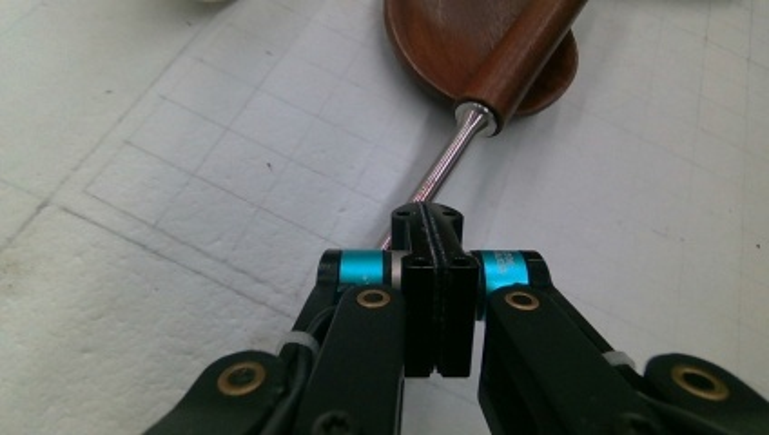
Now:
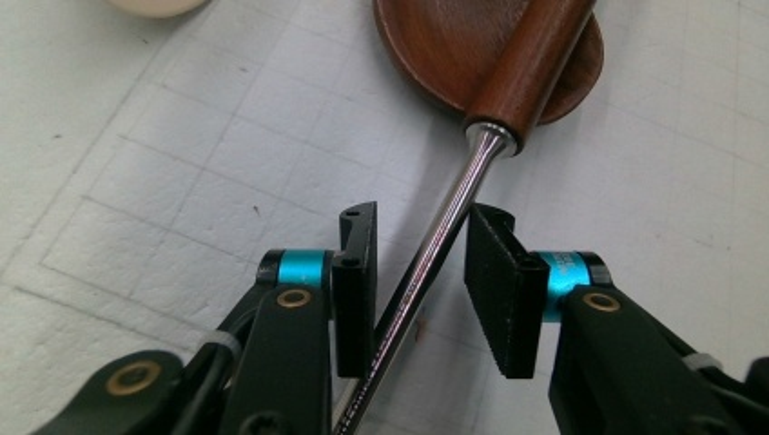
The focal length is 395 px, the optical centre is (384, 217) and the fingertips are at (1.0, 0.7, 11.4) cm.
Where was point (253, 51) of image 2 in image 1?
[278, 39]
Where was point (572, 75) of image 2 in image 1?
[550, 79]
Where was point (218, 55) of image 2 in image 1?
[248, 39]
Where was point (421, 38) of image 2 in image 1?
[422, 39]
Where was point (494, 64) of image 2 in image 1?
[482, 63]
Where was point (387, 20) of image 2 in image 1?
[394, 22]
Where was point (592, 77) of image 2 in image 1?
[566, 81]
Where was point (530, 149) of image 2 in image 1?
[510, 137]
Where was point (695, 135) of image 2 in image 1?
[659, 142]
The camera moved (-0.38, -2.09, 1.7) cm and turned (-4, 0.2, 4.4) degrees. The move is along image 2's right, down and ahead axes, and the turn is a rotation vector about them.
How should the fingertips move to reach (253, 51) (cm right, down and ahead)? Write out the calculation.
Match in image 1: (278, 39)
Lens distortion: small
Corrected for the turn = (278, 39) rotated by (4, -0.2, -4.4) degrees = (258, 14)
Shift in y = 14 - 51 = -37 px
Pixels from centre = 14 - 217 = -203 px
Depth = (focal length * move down - pixels from centre * move ahead) / shift = (395 * (-2.09) - (-203) * 1.7) / (-37) = (-825.55 - (-345.1)) / (-37) = -480.45 / (-37) = 13.0 cm
Right of the camera = (x - centre x) * depth / focal length = (253 - 384) * 13.0 / 395 = -4.3 cm
Down from the camera = (y - centre y) * depth / focal length = (51 - 217) * 13.0 / 395 = -5.5 cm
From the fingertips = (right, down, depth) - fingertips = (-4.3, -5.5, 13.0) - (1.0, 0.7, 11.4) = (-5.3, -6.2, 1.6) cm
Would the fingertips close on that exact spot? no
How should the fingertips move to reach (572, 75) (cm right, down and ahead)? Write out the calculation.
Match in image 1: (550, 79)
Lens distortion: small
Corrected for the turn = (550, 79) rotated by (4, -0.2, -4.4) degrees = (541, 35)
Shift in y = 35 - 75 = -40 px
Pixels from centre = 35 - 217 = -182 px
Depth = (focal length * move down - pixels from centre * move ahead) / shift = (395 * (-2.09) - (-182) * 1.7) / (-40) = (-825.55 - (-309.4)) / (-40) = -516.15 / (-40) = 12.9 cm
Right of the camera = (x - centre x) * depth / focal length = (572 - 384) * 12.9 / 395 = 6.1 cm
Down from the camera = (y - centre y) * depth / focal length = (75 - 217) * 12.9 / 395 = -4.6 cm
From the fingertips = (right, down, depth) - fingertips = (6.1, -4.6, 12.9) - (1.0, 0.7, 11.4) = (5.1, -5.3, 1.5) cm
Would the fingertips close on that exact spot? no
